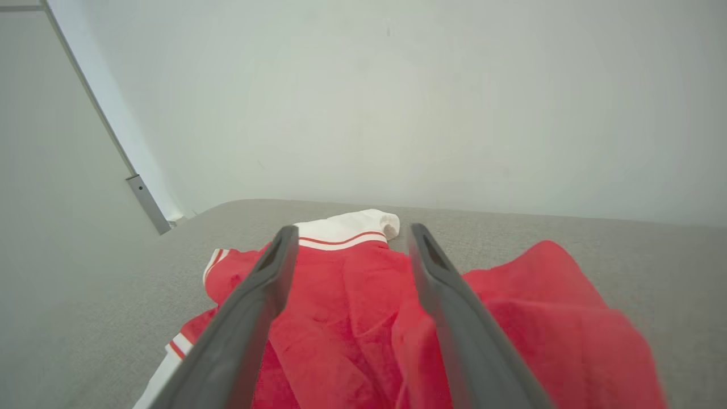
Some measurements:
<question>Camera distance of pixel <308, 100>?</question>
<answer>about 59.4 cm</answer>
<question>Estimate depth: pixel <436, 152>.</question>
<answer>about 52.6 cm</answer>
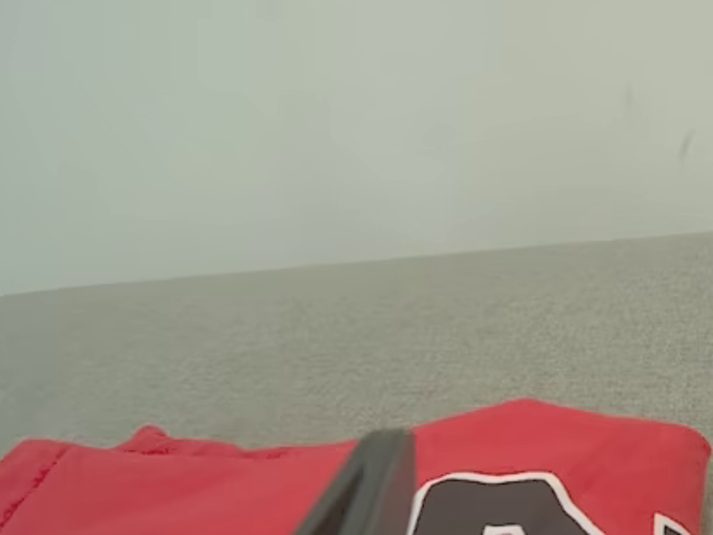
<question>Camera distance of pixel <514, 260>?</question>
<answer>about 41.9 cm</answer>
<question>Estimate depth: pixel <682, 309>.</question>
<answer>about 32.2 cm</answer>
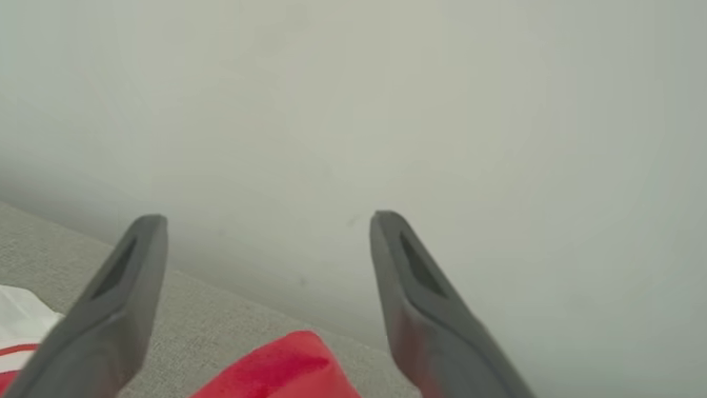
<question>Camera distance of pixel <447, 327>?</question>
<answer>about 8.1 cm</answer>
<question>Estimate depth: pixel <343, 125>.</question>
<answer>about 41.2 cm</answer>
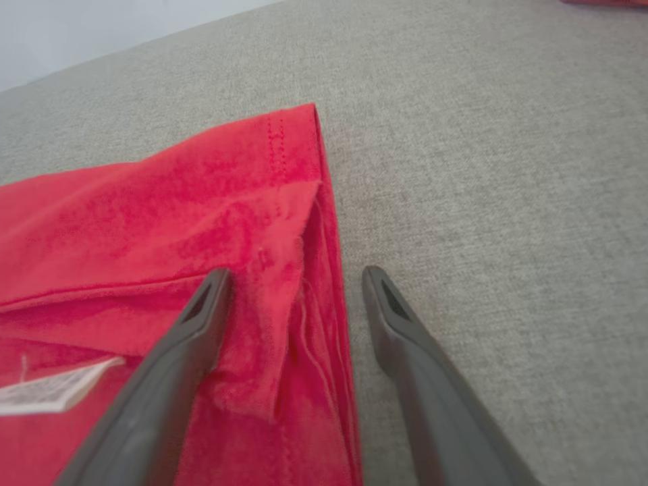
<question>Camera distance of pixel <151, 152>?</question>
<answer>about 15.8 cm</answer>
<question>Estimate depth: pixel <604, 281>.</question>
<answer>about 9.3 cm</answer>
